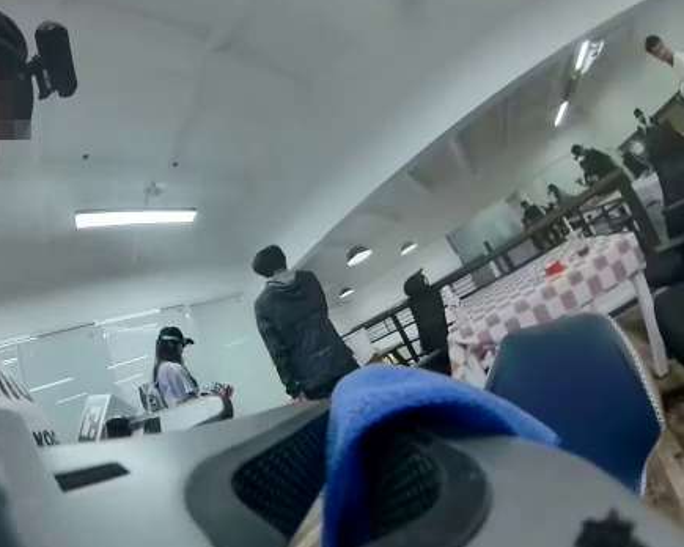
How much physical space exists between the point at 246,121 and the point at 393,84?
1783 mm

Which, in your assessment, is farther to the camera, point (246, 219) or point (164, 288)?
point (246, 219)

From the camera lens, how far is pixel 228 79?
6.623ft

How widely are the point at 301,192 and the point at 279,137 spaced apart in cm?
83.4

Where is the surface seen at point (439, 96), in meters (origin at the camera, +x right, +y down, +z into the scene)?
(0.944, -1.754, 1.941)

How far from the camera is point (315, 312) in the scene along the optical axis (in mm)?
1301

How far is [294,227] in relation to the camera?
3.21 meters

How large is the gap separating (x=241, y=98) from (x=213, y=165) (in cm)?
95.9

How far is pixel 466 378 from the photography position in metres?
1.04

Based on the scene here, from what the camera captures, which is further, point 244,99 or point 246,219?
point 246,219

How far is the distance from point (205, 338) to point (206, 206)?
6.370ft

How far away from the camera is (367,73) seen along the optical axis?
2348mm

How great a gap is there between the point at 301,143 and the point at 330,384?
3035mm

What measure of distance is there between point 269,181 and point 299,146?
2.464ft

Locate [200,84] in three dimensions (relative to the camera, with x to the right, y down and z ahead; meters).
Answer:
(-1.472, -1.979, 1.902)

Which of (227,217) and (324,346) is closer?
(324,346)

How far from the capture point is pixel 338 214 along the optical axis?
2.74m

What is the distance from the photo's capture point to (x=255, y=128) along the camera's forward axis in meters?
2.68

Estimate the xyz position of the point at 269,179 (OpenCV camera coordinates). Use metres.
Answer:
(-1.115, -1.446, 3.468)

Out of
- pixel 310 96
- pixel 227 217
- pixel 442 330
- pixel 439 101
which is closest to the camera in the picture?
pixel 442 330

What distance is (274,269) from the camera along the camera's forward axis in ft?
4.74

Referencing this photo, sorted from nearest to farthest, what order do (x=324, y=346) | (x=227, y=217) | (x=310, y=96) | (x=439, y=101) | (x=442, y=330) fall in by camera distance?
(x=324, y=346) < (x=442, y=330) < (x=439, y=101) < (x=310, y=96) < (x=227, y=217)

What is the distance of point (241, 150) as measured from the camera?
9.336ft
